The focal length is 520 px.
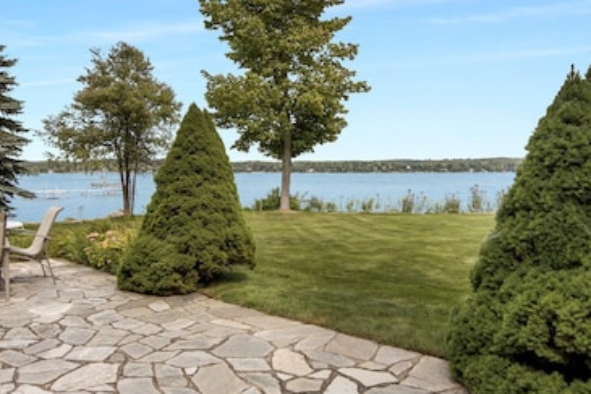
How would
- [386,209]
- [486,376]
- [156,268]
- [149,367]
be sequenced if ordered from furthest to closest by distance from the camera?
1. [386,209]
2. [156,268]
3. [149,367]
4. [486,376]

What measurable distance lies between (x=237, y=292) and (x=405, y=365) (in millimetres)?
2784

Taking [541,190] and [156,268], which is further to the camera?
[156,268]

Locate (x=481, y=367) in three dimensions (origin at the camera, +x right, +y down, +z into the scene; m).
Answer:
(1.22, 1.10, 3.40)

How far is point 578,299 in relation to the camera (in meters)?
2.99

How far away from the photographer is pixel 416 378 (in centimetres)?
383

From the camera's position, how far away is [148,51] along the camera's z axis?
20.0 meters

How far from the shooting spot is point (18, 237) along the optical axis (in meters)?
10.5

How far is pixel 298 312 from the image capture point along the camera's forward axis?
551cm

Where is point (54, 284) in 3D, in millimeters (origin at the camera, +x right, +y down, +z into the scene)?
(-3281, 1177, 7263)

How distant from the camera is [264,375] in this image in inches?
155

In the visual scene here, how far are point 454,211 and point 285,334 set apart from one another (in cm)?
1372

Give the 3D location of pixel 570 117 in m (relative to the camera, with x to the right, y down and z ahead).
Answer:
(1.87, -0.54, 3.43)

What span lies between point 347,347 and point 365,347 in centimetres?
15

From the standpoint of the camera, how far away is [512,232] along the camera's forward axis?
3437 mm

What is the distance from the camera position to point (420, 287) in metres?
6.58

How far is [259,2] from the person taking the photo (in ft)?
58.5

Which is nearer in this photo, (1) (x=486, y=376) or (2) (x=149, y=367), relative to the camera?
(1) (x=486, y=376)

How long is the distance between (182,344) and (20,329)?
1.73 m

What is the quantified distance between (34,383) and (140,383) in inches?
29.5

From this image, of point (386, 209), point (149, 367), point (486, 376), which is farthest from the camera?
point (386, 209)

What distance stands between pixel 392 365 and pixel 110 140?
17969 mm

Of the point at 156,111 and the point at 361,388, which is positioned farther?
the point at 156,111
